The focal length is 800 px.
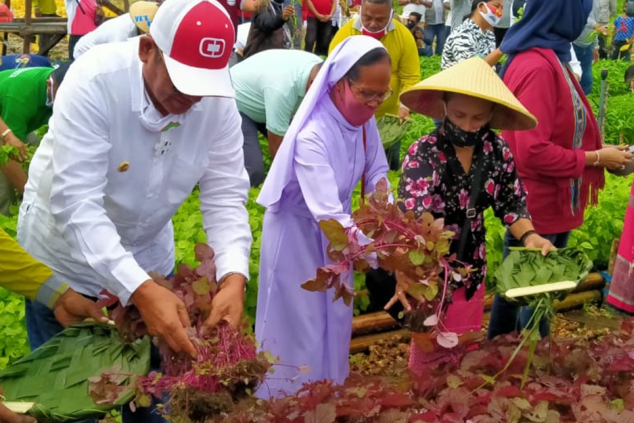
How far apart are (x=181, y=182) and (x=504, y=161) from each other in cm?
128

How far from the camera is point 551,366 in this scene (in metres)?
2.41

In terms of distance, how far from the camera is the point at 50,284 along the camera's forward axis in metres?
2.39

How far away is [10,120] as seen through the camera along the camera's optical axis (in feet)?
15.0

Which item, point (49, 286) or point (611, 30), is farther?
point (611, 30)

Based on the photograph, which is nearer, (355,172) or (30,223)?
(30,223)

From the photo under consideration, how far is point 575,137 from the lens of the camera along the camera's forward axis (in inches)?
142

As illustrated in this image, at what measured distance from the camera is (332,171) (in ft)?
9.74

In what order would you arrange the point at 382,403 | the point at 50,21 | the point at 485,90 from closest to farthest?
the point at 382,403 < the point at 485,90 < the point at 50,21

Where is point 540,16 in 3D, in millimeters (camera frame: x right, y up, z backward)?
(995, 868, -3553)

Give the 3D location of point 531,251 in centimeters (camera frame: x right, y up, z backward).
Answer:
(73, -14, -271)

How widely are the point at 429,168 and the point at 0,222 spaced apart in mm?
2807

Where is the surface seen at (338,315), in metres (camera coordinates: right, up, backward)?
(0.09, -0.42, -3.19)

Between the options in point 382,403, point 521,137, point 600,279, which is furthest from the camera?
point 600,279

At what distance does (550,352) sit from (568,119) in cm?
145

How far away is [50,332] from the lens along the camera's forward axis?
8.39 feet

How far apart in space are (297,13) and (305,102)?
7.02 m

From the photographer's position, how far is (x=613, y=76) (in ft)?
34.6

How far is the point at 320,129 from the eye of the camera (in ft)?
9.83

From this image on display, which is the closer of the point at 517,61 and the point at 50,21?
the point at 517,61

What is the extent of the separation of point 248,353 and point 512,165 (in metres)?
1.48

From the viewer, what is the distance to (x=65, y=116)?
2206mm

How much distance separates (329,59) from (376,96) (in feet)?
0.80
